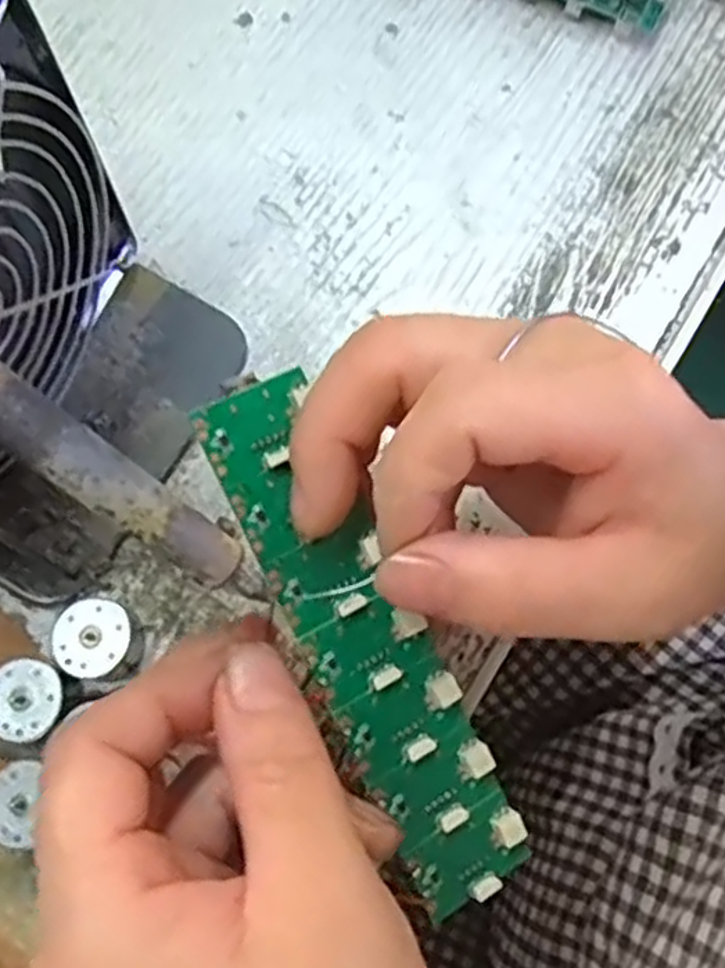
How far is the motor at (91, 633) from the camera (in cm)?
25.4
